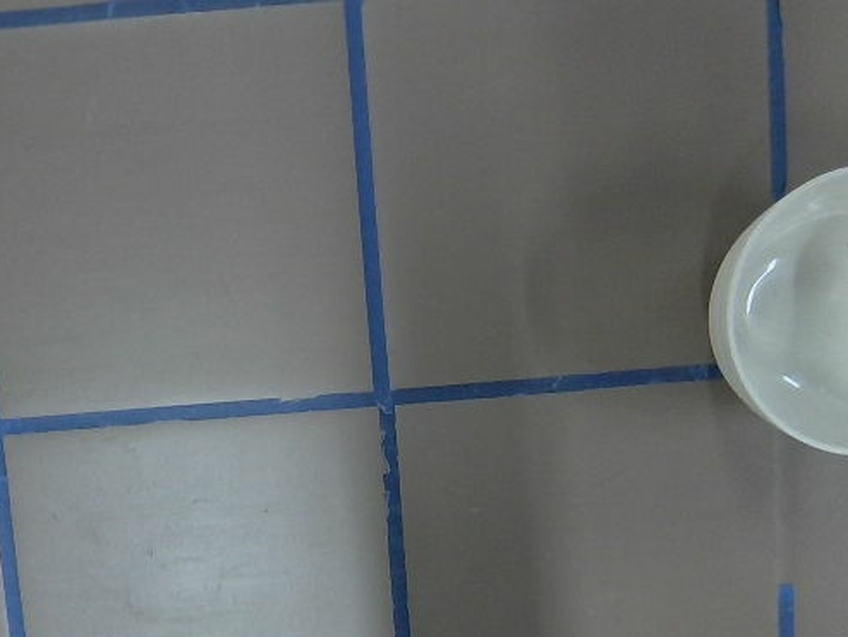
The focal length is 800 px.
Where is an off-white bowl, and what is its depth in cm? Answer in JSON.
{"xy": [790, 309], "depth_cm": 47.1}
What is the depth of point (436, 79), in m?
0.461
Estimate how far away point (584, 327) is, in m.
0.475
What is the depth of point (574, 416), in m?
0.481
